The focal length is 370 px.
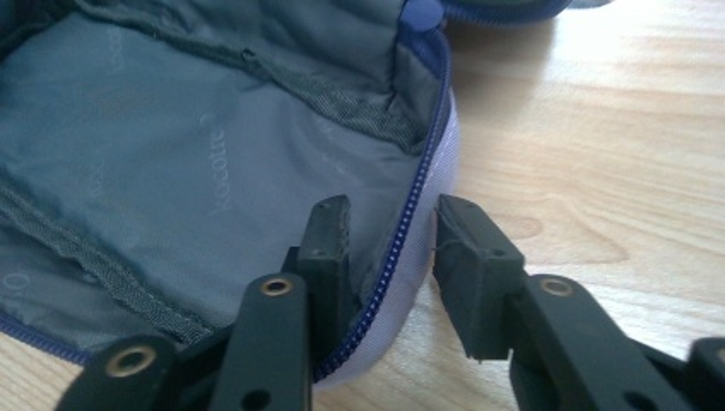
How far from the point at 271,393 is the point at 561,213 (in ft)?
0.356

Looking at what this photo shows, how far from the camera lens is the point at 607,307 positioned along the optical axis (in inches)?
4.25

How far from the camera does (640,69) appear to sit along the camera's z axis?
0.467ft

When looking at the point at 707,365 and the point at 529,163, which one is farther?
the point at 529,163

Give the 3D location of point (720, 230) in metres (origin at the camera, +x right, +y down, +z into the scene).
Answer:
(0.110, 0.008, 0.114)

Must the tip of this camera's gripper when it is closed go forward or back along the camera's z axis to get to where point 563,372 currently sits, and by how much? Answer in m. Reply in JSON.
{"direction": "back", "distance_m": 0.059}

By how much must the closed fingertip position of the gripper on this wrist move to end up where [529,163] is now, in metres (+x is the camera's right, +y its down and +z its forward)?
(0.050, -0.021, 0.018)

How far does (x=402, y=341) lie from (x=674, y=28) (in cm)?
16.4

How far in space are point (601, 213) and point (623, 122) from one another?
3.9 centimetres

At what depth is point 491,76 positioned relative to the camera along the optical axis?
5.86 inches

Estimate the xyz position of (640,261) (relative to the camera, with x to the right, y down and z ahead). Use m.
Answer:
(0.085, 0.017, 0.112)

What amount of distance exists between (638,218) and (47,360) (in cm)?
17.9

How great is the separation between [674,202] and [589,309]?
84 millimetres

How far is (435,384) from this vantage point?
0.104m

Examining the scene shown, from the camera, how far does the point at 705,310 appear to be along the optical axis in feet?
0.344

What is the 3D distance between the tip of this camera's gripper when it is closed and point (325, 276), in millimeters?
43

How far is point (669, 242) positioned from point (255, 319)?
0.124 meters

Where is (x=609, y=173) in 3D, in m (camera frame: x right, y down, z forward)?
(0.084, -0.011, 0.126)

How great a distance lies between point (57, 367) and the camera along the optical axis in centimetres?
10.0

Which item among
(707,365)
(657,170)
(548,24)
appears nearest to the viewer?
(707,365)

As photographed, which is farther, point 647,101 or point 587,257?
point 647,101

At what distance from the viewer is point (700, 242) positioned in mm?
113

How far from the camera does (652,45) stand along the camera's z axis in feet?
0.481

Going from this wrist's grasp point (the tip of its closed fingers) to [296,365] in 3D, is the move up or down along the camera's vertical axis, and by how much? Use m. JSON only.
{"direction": "down", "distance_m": 0.017}

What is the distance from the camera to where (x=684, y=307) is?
0.347 ft

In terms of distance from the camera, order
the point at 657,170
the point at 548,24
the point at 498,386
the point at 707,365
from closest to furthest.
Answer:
1. the point at 707,365
2. the point at 498,386
3. the point at 657,170
4. the point at 548,24
